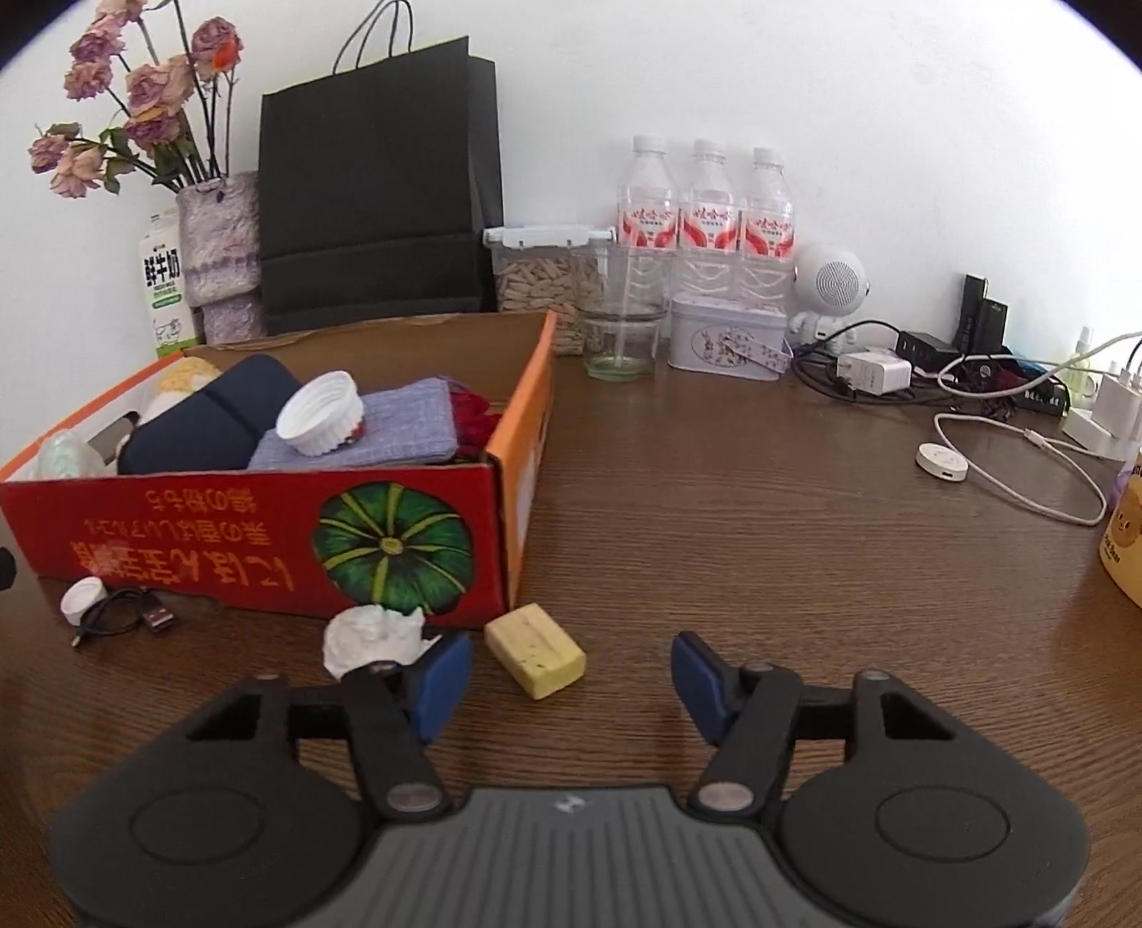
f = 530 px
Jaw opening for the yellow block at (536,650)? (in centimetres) Something like 2.4 centimetres.
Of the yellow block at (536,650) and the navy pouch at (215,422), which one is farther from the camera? The farther one is the navy pouch.
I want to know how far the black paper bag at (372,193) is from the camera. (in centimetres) 41.5 centimetres from the camera.
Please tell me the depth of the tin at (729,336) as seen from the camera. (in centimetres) I'd say 43.6 centimetres.
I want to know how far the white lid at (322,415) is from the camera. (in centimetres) The depth is 21.5 centimetres.
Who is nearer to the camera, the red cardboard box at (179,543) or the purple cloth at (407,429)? The red cardboard box is in front.
